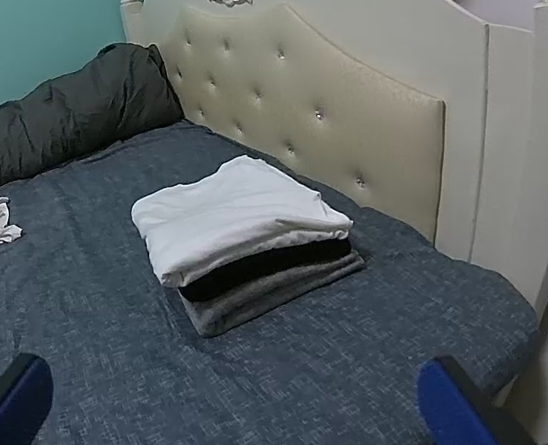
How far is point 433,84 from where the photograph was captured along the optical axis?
21.59 inches

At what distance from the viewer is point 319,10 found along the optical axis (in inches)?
25.91

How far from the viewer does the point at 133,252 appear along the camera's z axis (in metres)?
0.746

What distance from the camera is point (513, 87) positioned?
448 mm

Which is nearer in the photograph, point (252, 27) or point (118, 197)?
point (252, 27)

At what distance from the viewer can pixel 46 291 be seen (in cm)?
67.8

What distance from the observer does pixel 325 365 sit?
494 millimetres

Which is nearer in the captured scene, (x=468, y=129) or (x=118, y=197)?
(x=468, y=129)

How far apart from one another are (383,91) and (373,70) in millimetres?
40

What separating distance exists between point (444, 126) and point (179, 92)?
819 millimetres

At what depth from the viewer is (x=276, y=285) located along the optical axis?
0.580 metres

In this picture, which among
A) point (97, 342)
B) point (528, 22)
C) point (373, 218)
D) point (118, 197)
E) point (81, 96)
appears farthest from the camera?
point (81, 96)

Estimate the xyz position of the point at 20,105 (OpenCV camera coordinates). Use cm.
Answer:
(-71.2, -33.8, 110.0)

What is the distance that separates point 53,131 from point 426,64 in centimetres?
95.1

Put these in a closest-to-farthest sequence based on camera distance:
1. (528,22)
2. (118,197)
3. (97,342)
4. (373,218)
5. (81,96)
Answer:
(528,22) → (97,342) → (373,218) → (118,197) → (81,96)

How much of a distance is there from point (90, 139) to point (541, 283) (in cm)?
107.5

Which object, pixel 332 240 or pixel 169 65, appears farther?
pixel 169 65

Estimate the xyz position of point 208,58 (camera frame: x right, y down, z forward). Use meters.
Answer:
(-0.145, -0.375, 0.971)

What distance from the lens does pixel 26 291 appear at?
0.680 metres

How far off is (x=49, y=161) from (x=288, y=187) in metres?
0.795

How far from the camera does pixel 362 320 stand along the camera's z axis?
0.541 metres

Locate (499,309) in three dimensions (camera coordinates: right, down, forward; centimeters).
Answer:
(28.5, 10.6, 50.7)

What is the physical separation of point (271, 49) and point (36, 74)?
0.878 m
